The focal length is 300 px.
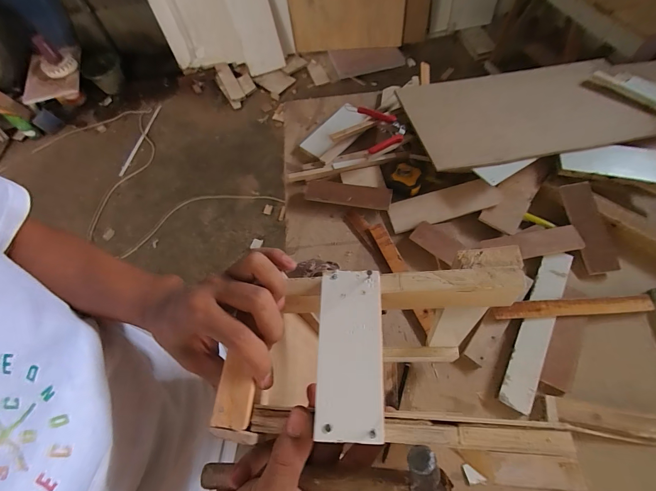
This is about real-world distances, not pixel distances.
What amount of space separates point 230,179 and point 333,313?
5.558 feet

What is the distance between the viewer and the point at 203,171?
177.5 cm

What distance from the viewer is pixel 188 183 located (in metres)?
1.728

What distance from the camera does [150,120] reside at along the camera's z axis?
2008 mm

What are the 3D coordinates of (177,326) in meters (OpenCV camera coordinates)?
(-0.119, 0.064, 0.239)

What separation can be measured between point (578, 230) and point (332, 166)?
1.821 ft

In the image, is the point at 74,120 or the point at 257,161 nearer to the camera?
the point at 257,161

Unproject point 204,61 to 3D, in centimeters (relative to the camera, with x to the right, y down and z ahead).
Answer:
(-86.5, -128.6, 211.0)

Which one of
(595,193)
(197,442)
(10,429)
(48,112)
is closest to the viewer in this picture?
(10,429)

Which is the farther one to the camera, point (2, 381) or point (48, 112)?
point (48, 112)

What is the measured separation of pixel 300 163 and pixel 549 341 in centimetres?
65.7

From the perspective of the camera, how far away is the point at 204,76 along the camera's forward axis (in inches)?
81.84

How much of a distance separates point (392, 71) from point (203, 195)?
1373mm

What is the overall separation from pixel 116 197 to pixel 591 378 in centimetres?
209.8

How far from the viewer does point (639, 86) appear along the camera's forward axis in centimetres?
72.9

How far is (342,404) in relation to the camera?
0.661ft

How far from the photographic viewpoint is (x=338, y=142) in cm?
74.8

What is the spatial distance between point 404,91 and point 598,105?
449 millimetres

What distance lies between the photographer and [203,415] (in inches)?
13.84

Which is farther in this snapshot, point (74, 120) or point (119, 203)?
point (74, 120)

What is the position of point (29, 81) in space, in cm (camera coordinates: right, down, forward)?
(-188.8, -103.7, 190.7)

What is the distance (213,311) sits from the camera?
0.231 m

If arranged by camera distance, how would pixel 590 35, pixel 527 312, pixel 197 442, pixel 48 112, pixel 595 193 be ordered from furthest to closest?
pixel 48 112, pixel 590 35, pixel 595 193, pixel 527 312, pixel 197 442
